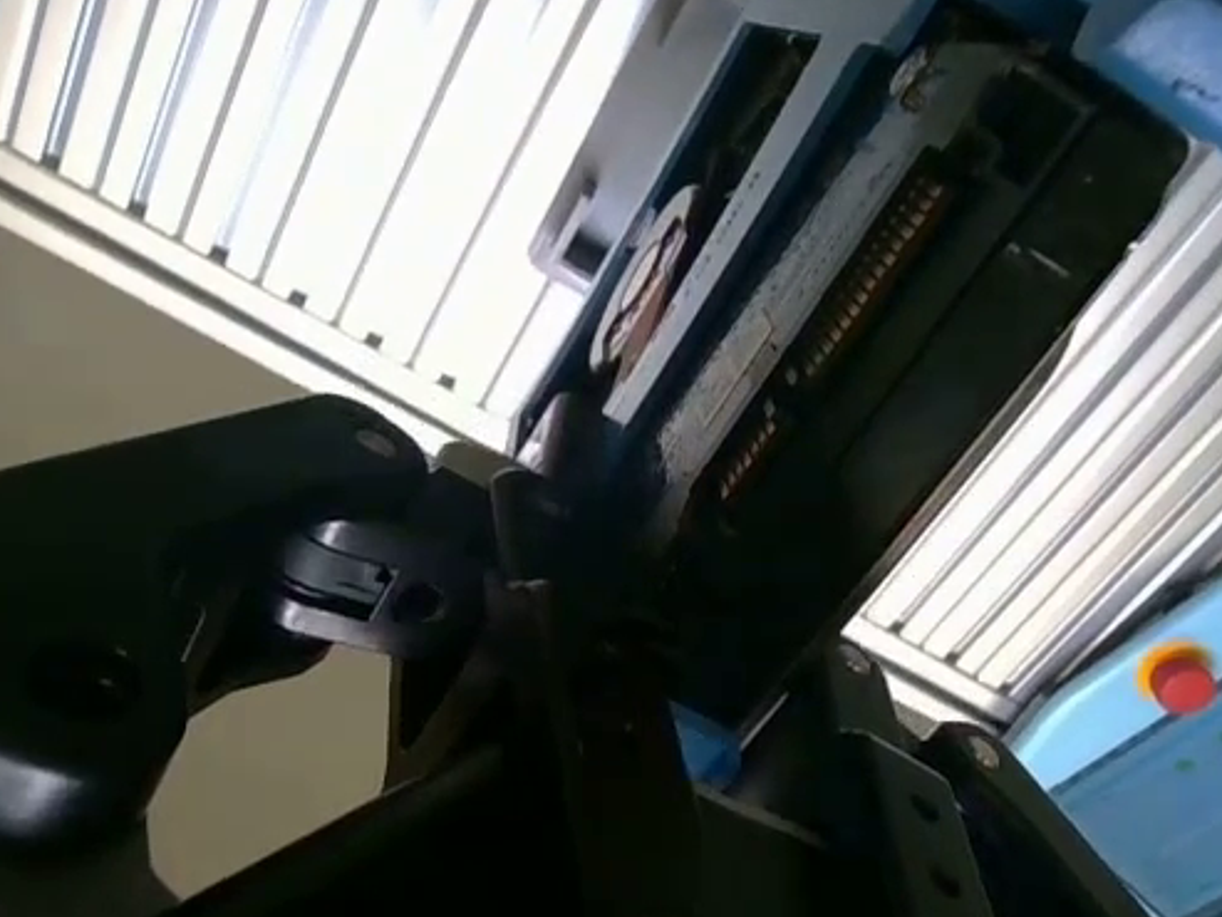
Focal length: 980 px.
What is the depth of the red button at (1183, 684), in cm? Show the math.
Real size ~ 3.1 cm
Opposite edges: (1151, 684), (1215, 684)
Size in the image = 1215 - 1151 = 64 px
Distance from the camera = focal length * real size / size in the image = 980 * 3.1 / 64 = 47.5 cm
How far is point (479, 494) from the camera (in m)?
0.121
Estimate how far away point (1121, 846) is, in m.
0.572
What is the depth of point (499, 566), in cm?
10.8
